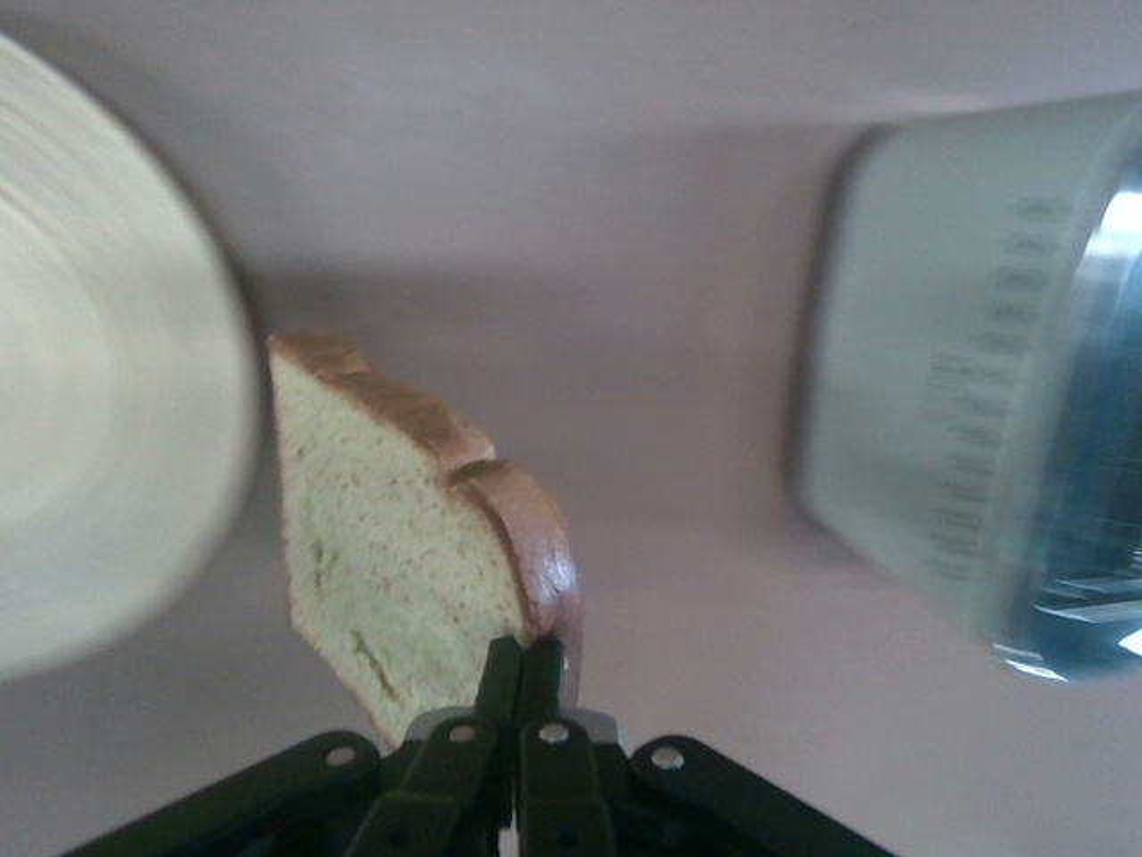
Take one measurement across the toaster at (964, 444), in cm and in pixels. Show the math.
Physical size ≈ 22.6 cm
Opposite edges: (964, 116), (964, 625)
Apparent size = 625 − 116 = 509 px
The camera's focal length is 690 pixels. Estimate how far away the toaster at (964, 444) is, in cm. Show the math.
Distance = focal length × physical size / apparent size = 690 × 22.6 / 509 = 30.6 cm
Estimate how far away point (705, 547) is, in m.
0.46
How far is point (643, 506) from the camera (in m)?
0.44
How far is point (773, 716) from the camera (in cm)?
53.1
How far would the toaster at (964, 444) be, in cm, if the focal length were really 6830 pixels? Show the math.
Distance = focal length × physical size / apparent size = 6830 × 22.6 / 509 = 303.3 cm
